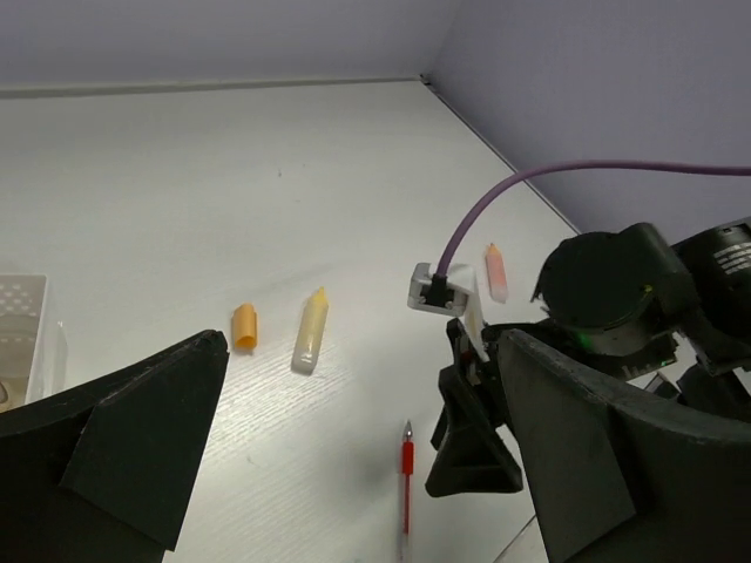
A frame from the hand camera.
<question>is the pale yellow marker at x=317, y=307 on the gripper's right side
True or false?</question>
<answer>False.</answer>
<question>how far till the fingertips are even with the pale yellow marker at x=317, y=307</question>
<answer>0.215 meters.</answer>
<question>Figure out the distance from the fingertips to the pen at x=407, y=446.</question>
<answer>0.322 meters.</answer>
